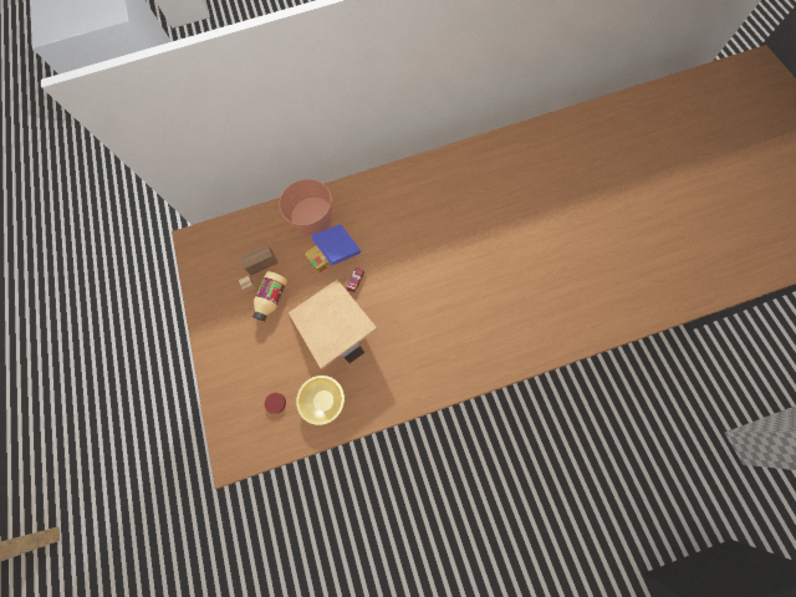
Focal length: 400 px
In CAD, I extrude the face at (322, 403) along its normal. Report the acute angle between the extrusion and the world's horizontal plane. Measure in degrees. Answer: 89 degrees
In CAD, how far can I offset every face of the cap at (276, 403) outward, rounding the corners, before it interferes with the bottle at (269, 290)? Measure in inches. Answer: 7 inches
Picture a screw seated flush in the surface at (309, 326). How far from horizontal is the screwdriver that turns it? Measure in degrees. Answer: 62 degrees
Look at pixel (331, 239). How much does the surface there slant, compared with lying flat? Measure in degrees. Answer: 23 degrees
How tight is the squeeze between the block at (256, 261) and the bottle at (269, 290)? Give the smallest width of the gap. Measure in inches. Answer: 1 inch
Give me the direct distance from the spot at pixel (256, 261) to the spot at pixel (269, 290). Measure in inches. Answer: 3 inches
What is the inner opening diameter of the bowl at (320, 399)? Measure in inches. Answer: 4 inches
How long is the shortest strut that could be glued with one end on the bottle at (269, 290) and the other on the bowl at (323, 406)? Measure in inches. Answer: 7 inches
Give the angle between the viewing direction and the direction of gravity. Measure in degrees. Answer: 19 degrees
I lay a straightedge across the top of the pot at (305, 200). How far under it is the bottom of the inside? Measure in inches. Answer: 3 inches
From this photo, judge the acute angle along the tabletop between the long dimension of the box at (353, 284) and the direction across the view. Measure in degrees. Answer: 68 degrees
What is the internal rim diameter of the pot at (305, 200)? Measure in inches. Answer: 5 inches
